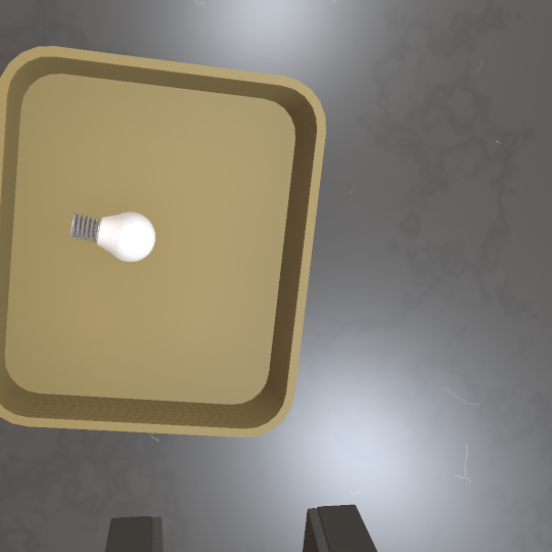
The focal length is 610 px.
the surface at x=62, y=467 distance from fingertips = 20.2 centimeters
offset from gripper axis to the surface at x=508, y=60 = right 15.7 centimeters, up 4.2 centimeters
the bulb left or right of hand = left
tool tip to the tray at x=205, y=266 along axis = 18.0 centimeters
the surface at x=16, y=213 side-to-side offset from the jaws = left 7.5 centimeters
